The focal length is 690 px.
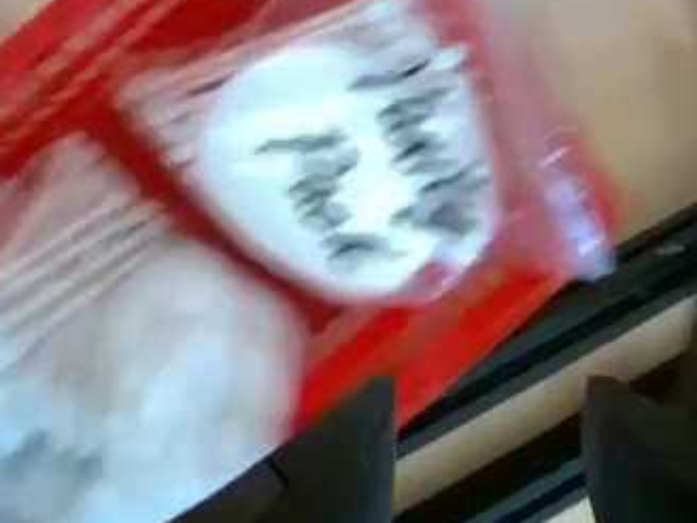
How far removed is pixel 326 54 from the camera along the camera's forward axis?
0.477ft

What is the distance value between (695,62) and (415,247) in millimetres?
128

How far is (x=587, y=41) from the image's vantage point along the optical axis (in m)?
0.206

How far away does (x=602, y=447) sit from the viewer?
3.54 inches

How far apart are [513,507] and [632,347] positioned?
7.1cm

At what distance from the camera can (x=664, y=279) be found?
0.715 feet

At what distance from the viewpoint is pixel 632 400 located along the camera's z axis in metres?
0.090

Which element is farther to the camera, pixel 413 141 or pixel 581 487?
pixel 581 487

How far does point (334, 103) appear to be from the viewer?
149mm

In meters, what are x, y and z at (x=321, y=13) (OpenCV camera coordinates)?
(-0.005, -0.051, 0.146)

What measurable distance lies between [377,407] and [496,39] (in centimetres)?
14.4

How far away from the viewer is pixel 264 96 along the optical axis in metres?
0.149

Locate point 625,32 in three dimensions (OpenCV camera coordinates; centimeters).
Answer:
(8.6, -7.1, 20.7)

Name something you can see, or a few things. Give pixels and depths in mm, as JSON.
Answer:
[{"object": "white label", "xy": [351, 154], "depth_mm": 152}]

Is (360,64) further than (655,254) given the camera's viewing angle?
No

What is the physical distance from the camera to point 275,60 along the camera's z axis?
0.482ft

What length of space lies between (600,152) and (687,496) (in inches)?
6.69

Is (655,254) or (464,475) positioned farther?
(464,475)
